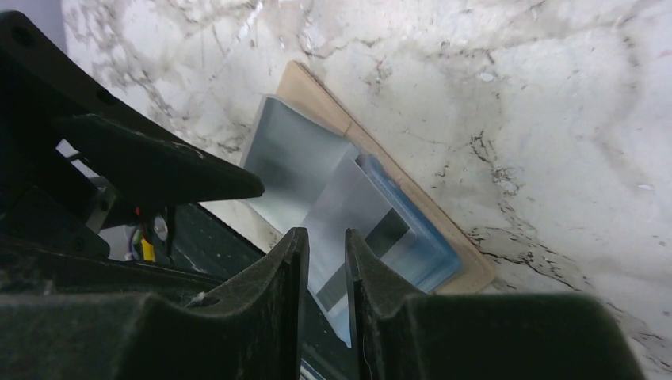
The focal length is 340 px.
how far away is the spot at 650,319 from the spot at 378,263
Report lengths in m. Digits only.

0.100

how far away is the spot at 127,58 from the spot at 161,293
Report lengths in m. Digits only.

0.346

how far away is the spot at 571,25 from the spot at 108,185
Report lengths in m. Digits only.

0.224

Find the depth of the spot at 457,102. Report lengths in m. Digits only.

0.147

